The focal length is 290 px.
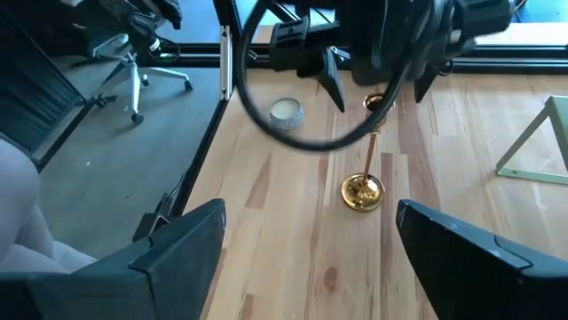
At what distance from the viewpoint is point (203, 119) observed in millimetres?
1799

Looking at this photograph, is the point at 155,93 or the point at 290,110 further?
the point at 155,93

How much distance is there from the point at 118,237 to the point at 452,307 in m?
1.609

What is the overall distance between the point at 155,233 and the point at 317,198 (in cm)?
40.2

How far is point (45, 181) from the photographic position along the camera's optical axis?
1.663 meters

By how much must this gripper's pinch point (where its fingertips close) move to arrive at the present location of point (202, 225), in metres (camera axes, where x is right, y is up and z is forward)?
(-0.036, 0.000, -0.027)

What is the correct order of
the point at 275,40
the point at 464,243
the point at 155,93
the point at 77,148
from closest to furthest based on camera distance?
1. the point at 464,243
2. the point at 275,40
3. the point at 77,148
4. the point at 155,93

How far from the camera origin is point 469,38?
0.705ft

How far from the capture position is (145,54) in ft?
2.327

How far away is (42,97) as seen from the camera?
1.820 m

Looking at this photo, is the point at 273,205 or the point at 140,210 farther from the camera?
the point at 140,210

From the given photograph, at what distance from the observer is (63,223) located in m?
1.471

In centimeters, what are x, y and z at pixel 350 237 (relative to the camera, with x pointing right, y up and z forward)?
(8.9, -11.3, 42.2)

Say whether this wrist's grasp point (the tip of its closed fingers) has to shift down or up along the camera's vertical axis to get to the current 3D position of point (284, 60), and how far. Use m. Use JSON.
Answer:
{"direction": "up", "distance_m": 0.105}

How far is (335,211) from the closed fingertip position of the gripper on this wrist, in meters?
0.350

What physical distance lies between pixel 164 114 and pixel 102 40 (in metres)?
0.519

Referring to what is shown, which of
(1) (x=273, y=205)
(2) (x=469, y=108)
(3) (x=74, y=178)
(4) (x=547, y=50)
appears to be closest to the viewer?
(1) (x=273, y=205)

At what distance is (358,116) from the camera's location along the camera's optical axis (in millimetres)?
560

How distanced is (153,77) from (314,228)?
83.37 inches

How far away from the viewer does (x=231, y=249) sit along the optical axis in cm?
43.2

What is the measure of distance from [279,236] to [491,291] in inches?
15.17

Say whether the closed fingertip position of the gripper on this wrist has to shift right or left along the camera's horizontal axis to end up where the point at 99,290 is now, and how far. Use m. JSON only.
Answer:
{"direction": "left", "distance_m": 0.040}

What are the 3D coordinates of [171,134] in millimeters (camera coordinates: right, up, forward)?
(-722, 159, 1753)

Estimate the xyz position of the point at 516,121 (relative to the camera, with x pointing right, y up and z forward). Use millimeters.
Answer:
(407, 70, 510)

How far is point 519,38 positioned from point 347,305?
0.672 m

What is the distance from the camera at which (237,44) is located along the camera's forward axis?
24.87 inches

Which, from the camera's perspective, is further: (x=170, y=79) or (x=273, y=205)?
(x=170, y=79)
